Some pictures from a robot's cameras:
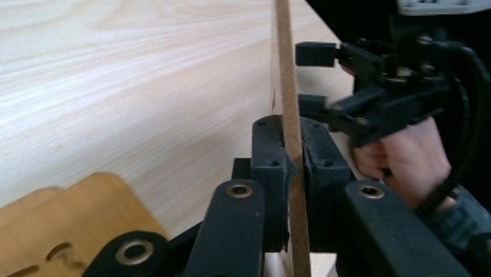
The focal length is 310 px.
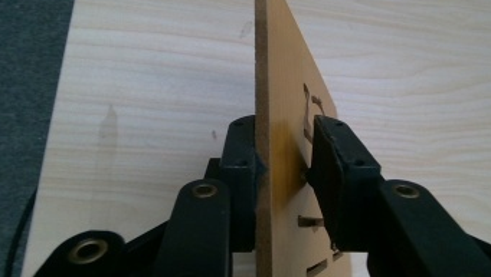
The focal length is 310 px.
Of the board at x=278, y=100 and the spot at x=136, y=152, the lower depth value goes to the board at x=278, y=100.
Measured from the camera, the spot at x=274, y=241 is 75 mm away.
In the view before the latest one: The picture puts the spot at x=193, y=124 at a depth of 231 mm.
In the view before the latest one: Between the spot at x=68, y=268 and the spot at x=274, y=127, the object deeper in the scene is the spot at x=68, y=268.
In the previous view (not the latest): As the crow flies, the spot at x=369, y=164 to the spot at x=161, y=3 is 236 mm.
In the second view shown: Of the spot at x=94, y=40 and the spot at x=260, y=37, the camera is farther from the spot at x=94, y=40.
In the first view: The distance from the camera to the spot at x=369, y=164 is 282 mm.
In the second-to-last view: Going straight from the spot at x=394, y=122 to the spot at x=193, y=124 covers 145 mm.
